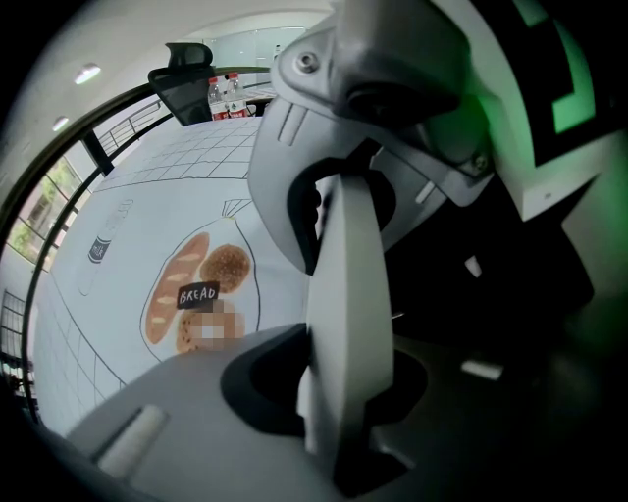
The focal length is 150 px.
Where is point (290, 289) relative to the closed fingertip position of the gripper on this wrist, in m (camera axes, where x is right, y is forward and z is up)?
(-0.032, 0.019, 0.018)

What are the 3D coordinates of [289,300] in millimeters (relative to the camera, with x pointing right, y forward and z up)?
(-24, 124, -44)

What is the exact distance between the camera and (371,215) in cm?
6.1

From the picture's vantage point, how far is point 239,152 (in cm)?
23.7

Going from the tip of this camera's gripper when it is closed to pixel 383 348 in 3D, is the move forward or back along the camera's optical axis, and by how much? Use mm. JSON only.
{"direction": "back", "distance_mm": 72}

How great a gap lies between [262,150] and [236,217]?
11.9 centimetres

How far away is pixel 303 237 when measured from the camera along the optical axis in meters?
0.103

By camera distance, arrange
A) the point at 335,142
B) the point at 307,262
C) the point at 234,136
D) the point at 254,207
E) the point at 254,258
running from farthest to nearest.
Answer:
the point at 234,136 > the point at 254,207 > the point at 254,258 > the point at 307,262 > the point at 335,142

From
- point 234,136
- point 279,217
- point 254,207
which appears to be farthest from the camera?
point 234,136

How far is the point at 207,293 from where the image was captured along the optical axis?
0.115m

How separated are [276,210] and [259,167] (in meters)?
0.028

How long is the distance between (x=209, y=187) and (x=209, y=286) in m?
0.154

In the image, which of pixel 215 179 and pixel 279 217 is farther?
pixel 215 179

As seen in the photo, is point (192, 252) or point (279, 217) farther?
point (192, 252)

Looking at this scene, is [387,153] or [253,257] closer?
[387,153]

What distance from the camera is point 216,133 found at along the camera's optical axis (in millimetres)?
288

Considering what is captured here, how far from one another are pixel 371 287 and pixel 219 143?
0.412 m

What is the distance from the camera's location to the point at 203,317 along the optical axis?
0.342ft

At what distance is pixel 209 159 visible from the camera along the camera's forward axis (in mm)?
220

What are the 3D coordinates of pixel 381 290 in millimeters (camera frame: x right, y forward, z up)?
(21, 46, -13)

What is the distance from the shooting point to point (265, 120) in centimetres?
5.3

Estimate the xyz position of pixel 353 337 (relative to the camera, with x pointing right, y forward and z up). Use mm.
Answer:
(11, 39, -26)

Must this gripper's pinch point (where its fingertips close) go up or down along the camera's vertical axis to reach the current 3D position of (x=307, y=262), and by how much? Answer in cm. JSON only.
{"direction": "up", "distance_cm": 4.4}

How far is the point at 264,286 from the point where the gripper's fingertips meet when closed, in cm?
6.2

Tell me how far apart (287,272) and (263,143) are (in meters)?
0.106

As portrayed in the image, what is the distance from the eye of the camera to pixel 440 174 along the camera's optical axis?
64mm

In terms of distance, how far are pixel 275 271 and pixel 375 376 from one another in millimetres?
118
